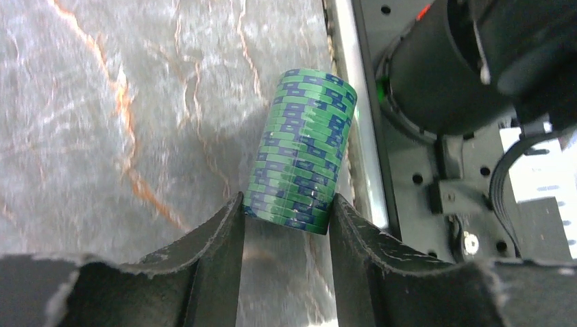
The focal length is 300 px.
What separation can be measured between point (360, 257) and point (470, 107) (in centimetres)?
8.6

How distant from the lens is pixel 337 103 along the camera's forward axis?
13.0cm

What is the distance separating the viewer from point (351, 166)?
0.539 feet

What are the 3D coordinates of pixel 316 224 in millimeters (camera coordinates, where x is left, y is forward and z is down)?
(-12, 125, 26)

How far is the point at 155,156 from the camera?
0.505ft

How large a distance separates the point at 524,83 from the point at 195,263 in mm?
95

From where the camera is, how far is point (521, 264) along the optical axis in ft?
0.11

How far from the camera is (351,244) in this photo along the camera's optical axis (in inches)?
3.66

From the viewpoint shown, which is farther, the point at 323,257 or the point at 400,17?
the point at 400,17

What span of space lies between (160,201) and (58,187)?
0.05m

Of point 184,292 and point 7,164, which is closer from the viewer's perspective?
point 184,292

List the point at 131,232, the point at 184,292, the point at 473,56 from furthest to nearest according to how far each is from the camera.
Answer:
the point at 131,232 → the point at 473,56 → the point at 184,292

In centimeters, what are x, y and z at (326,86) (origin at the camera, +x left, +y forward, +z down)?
(-1.7, 12.9, -3.4)

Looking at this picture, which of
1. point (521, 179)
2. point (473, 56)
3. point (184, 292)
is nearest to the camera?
point (184, 292)

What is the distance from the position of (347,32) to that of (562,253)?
174 millimetres

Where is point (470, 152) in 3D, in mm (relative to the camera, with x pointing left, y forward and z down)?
(-99, 160, -6)

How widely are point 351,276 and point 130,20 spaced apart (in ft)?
0.57

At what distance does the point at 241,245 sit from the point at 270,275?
0.113 feet

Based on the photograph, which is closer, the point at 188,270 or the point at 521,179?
the point at 188,270

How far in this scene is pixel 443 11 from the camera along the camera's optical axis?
11.1 centimetres

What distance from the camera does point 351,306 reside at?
9.5 centimetres

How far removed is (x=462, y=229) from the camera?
15.0cm

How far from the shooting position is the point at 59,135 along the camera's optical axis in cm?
15.1
